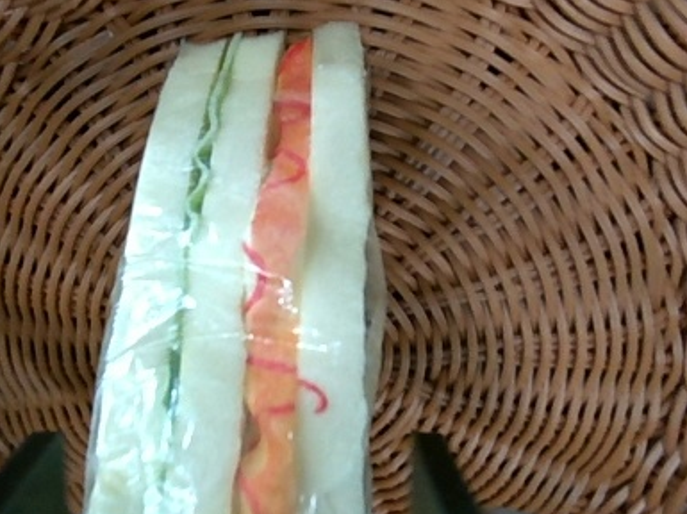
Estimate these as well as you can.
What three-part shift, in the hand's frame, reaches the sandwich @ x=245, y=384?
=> Move the gripper 3 mm to the right, 30 mm up and 33 mm back.
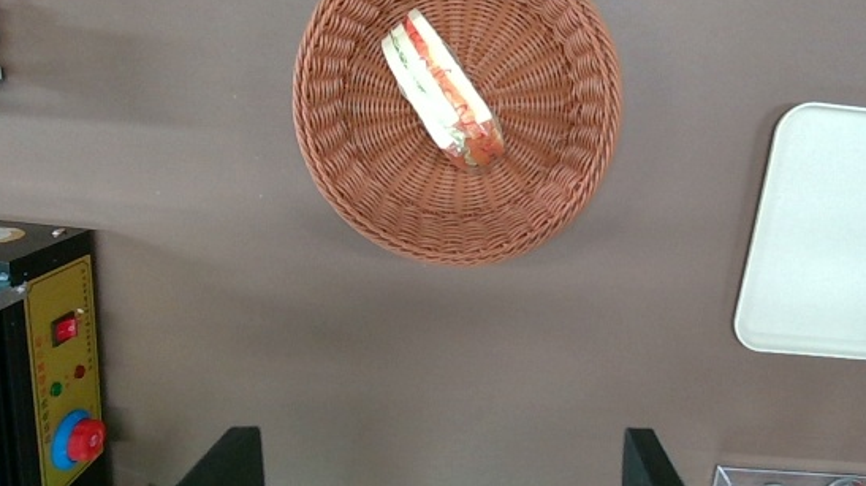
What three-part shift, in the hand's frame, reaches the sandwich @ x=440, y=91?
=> Move the gripper 29 mm to the left, 117 mm up and 363 mm forward.
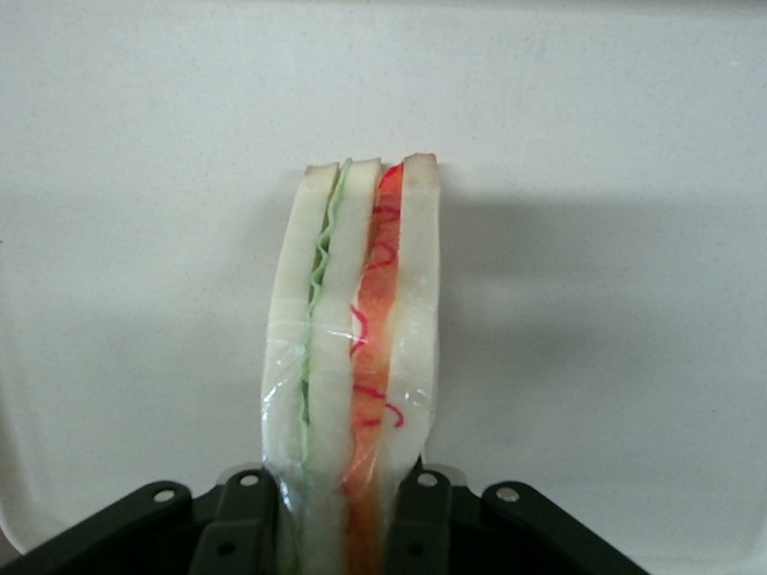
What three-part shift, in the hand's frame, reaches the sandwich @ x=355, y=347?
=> Move the gripper 3 mm to the right, 43 mm up and 29 mm back.
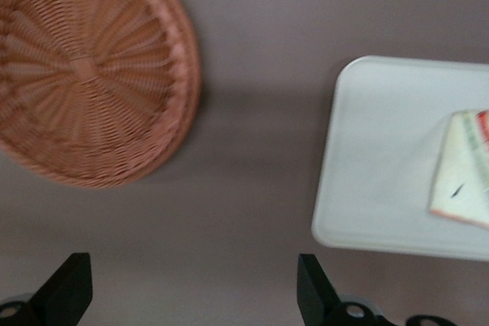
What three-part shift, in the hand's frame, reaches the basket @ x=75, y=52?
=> Move the gripper 171 mm to the left, 121 mm up and 298 mm forward.
